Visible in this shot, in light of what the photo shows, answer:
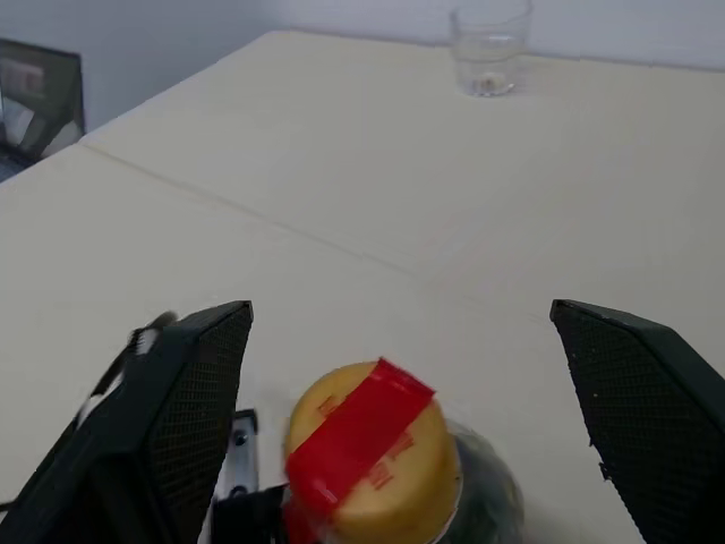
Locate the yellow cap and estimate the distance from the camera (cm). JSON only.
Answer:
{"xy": [372, 455], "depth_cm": 8.6}

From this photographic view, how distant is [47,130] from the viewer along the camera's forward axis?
0.827 m

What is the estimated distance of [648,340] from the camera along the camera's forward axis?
0.239 feet

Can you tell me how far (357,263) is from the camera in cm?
34.7

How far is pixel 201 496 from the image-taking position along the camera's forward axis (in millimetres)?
71

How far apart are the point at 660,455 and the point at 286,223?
351 millimetres

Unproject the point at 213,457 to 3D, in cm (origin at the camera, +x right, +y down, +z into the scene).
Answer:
(-2.5, 3.2, 7.7)

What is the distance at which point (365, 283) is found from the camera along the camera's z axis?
13.03 inches

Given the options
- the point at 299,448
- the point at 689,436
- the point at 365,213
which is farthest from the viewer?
the point at 365,213

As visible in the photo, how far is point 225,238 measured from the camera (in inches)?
15.45

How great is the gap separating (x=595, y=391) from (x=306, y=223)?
324 millimetres

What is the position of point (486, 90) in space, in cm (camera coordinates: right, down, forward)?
(14.6, -20.5, 49.9)

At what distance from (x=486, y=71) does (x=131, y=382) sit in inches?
20.15

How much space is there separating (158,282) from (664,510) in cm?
36.6

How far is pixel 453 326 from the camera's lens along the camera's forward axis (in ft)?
0.962

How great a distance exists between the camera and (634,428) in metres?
0.074

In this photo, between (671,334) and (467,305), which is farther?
(467,305)

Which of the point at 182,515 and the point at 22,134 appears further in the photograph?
the point at 22,134
